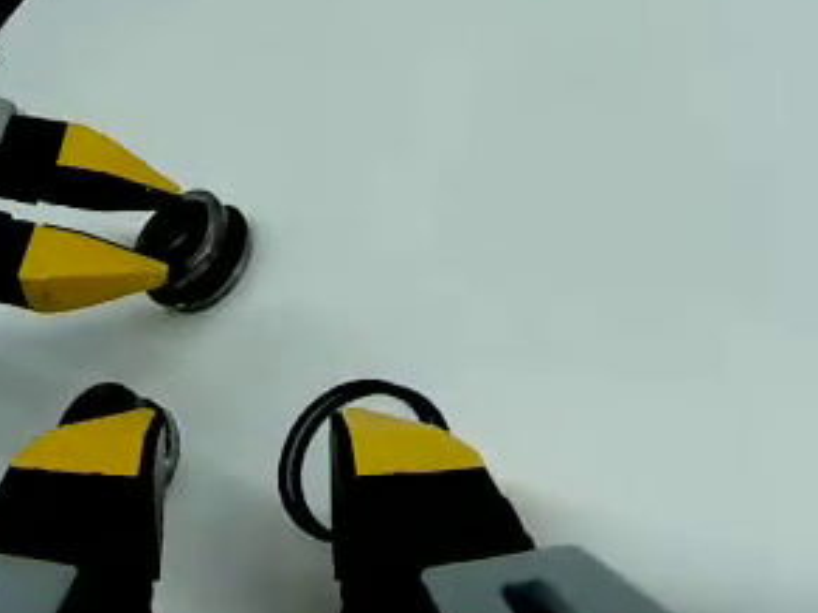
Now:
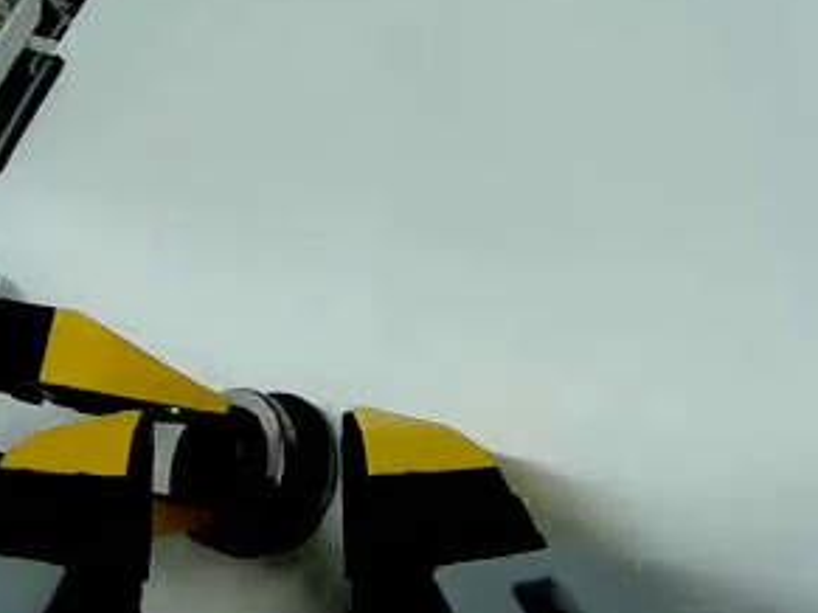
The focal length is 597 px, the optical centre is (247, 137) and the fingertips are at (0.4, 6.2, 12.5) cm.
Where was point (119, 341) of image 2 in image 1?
[115, 144]
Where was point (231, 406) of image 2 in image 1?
[189, 197]
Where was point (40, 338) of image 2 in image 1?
[58, 139]
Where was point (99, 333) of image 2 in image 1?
[100, 138]
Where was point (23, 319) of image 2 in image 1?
[43, 129]
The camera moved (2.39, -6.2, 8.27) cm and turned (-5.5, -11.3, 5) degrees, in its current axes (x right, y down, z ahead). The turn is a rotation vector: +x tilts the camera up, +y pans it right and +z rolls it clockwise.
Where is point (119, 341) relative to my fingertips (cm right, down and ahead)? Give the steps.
Match in image 1: (115, 144)
Lens distortion: small
Without the rotation = (115, 144) rotated by (5.5, 11.3, -5) degrees = (233, 93)
Parallax in y = 93 - 341 = -248 px
Pixels from centre = 93 - 137 = -44 px
Depth = (focal length * move down - pixels from centre * move ahead) / parallax = (597 * (-6.2) - (-44) * 8.27) / (-248) = (-3701.4 - (-363.88)) / (-248) = -3337.52 / (-248) = 13.5 cm
Right of the camera ≈ -3.1 cm
Down from the camera ≈ 4.9 cm
From the fingertips = (right, down, depth) - fingertips = (-3.1, 4.9, 13.5) - (0.4, 6.2, 12.5) = (-3.5, -1.3, 1.0) cm
Would the fingertips close on that exact spot? maybe
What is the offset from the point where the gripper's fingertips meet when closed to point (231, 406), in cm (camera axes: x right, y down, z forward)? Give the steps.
Match in image 1: (189, 197)
Lens distortion: large, but it has little effect on this depth
Without the rotation = (189, 197) rotated by (5.5, 11.3, -5) degrees = (310, 139)
Parallax in y = 139 - 406 = -267 px
Pixels from centre = 139 - 137 = 2 px
Depth = (focal length * move down - pixels from centre * move ahead) / parallax = (597 * (-6.2) - 2 * 8.27) / (-267) = (-3701.4 - 16.54) / (-267) = -3717.94 / (-267) = 13.9 cm
Right of the camera ≈ -0.4 cm
Down from the camera ≈ 6.8 cm
From the fingertips = (right, down, depth) - fingertips = (-0.4, 6.8, 13.9) - (0.4, 6.2, 12.5) = (-0.8, 0.6, 1.4) cm
Would the fingertips close on that exact spot? maybe
